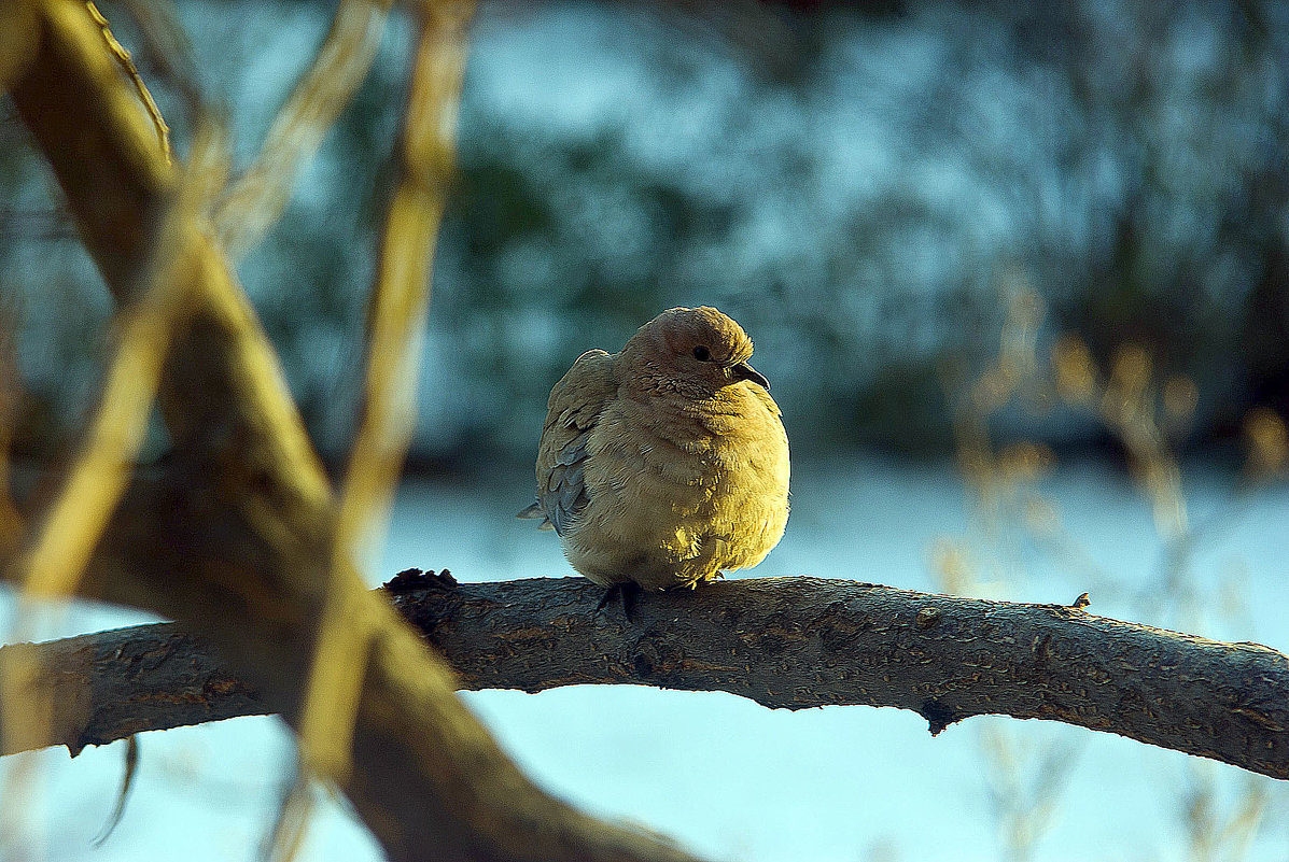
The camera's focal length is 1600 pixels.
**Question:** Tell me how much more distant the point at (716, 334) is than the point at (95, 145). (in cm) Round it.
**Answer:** The gap is 25 centimetres.

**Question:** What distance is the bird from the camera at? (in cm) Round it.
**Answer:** Its depth is about 72 centimetres.

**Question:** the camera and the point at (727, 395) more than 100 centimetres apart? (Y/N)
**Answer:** N

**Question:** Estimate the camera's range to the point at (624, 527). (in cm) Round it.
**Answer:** Maybe 71 centimetres.

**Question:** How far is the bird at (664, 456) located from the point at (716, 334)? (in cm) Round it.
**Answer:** roughly 8 centimetres

